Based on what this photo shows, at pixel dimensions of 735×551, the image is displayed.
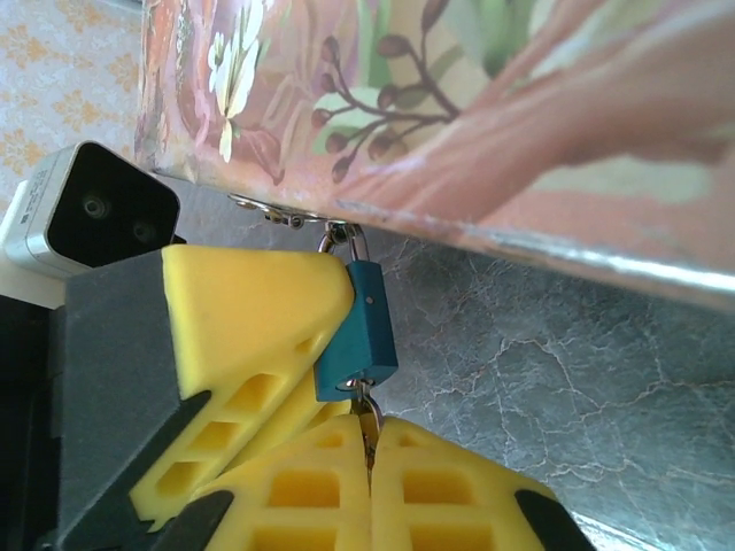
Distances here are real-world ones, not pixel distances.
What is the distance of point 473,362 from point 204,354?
9.3 centimetres

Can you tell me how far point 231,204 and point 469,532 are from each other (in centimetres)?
33.1

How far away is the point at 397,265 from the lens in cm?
18.1

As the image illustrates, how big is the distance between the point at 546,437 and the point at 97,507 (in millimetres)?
109

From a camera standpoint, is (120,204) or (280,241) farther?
(280,241)

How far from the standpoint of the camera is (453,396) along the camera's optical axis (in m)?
0.155

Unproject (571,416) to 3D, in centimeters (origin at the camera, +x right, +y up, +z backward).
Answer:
(5.3, -3.9, -12.0)

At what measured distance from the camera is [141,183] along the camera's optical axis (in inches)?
6.28

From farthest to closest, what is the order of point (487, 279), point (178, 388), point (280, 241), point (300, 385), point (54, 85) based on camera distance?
point (54, 85)
point (280, 241)
point (487, 279)
point (300, 385)
point (178, 388)

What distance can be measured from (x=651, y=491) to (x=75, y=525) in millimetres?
120

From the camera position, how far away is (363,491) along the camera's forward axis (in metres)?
0.064

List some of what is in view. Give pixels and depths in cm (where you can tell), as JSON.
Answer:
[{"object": "small teal padlock", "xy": [358, 331], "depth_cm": 9.3}, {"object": "thin metal key", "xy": [368, 404]}, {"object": "pink illustrated tin", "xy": [517, 115]}]

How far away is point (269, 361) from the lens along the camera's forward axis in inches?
3.42

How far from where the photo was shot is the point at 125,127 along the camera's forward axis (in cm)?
65.3

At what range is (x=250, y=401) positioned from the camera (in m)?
0.094

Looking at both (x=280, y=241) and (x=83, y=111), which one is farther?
(x=83, y=111)

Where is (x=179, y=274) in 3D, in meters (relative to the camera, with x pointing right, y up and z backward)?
(-0.039, -0.001, -0.090)

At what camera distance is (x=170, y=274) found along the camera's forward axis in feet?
0.299
